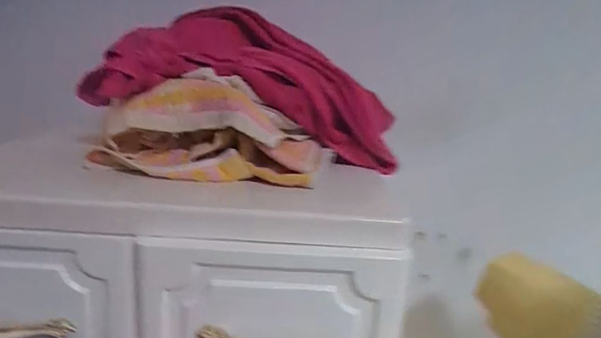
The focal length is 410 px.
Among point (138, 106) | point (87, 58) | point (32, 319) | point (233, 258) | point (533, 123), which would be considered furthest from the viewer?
point (533, 123)

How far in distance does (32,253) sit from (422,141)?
0.528 metres

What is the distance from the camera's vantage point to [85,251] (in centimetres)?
36.7

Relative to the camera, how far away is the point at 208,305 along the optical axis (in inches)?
14.63

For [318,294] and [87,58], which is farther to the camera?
[87,58]

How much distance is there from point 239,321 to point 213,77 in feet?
0.829

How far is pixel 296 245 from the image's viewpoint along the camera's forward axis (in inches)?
14.52

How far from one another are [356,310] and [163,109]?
292 mm

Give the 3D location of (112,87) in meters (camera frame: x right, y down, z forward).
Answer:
(-0.213, -0.093, 0.468)

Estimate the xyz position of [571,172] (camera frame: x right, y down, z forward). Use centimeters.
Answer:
(44.6, 0.6, 68.2)

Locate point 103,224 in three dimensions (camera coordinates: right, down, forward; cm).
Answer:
(-17.1, 4.8, 35.9)

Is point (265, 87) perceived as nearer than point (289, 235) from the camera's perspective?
No

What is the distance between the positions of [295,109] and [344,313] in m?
0.241

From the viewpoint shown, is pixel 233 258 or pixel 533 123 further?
pixel 533 123

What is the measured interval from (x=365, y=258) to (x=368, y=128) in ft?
0.907

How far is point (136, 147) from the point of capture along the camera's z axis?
1.574 feet

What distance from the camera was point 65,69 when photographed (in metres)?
0.537

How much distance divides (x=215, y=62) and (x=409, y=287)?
56.9 cm

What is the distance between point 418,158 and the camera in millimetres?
682

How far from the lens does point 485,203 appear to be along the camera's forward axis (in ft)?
2.431

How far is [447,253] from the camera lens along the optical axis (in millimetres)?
788

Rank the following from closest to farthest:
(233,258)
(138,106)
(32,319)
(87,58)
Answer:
(233,258) < (32,319) < (138,106) < (87,58)

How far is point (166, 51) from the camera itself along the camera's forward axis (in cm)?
50.8
